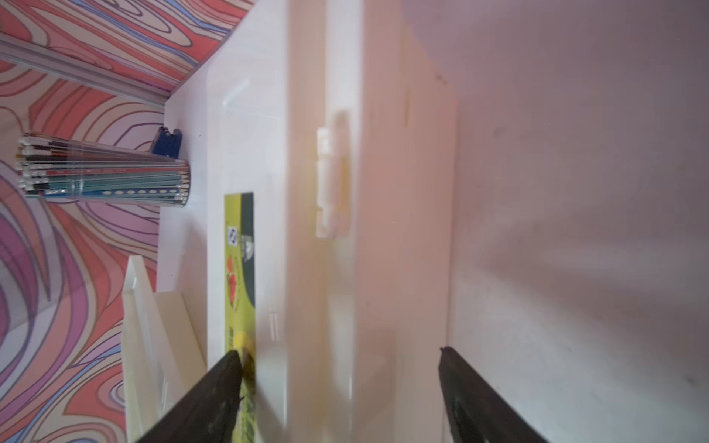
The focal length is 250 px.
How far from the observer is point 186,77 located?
1.713 feet

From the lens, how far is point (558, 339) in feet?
0.363

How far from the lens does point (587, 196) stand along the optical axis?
0.107 m

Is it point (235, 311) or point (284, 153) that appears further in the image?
point (235, 311)

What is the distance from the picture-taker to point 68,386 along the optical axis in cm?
52.7

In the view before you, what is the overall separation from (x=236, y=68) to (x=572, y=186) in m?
0.152

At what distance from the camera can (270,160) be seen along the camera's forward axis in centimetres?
7.8

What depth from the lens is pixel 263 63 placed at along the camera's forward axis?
0.080 meters

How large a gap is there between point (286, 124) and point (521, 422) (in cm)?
9.4

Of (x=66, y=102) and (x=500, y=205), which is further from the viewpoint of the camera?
(x=66, y=102)

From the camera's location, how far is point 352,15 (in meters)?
0.066

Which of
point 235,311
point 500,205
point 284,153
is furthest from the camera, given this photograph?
point 500,205

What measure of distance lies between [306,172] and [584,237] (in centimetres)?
12.2

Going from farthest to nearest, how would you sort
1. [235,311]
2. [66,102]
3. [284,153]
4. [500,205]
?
[66,102], [500,205], [235,311], [284,153]

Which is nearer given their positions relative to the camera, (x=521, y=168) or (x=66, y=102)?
(x=521, y=168)

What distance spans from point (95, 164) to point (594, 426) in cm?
54.8

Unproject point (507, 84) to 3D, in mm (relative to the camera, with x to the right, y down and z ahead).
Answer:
(85, -67, 130)

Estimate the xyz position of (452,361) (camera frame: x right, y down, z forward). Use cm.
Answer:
(3.7, 4.5, 8.5)

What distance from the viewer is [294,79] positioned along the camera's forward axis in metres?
0.071

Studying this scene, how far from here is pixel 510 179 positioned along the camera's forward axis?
12.6 cm

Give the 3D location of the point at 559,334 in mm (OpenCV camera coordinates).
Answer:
(96, 47, 111)

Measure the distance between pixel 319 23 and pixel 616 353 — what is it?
15.7 centimetres

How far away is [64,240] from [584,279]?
2.638 ft
